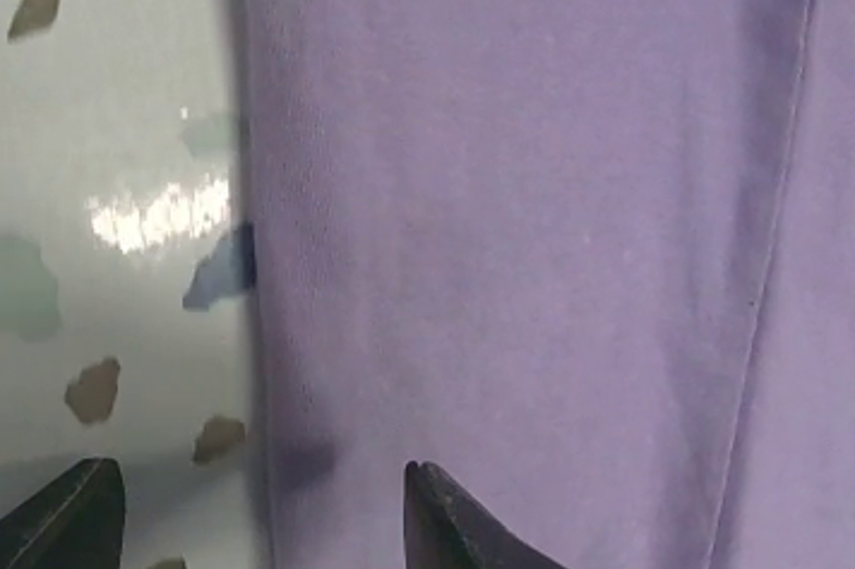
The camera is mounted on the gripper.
remaining TCP advance to the lavender cloth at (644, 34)	8.1 centimeters.
the lavender cloth left/right of gripper	Right.
